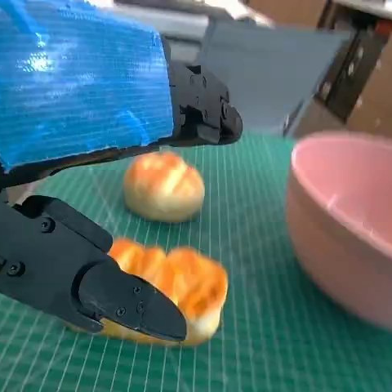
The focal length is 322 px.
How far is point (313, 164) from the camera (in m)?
0.299
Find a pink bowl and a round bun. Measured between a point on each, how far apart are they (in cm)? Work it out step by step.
Pink bowl: at (366, 221), depth ≈ 33.6 cm
Round bun: at (163, 188), depth ≈ 28.2 cm
Difference in the image plane ≈ 21.4 cm
Depth difference = 33.6 − 28.2 = 5.4 cm
Straight-line distance = √(difference in the image plane² + depth difference²) = √(21.4² + 5.4²) = 22.1 cm
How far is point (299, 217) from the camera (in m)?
0.227
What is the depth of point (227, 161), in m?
0.409
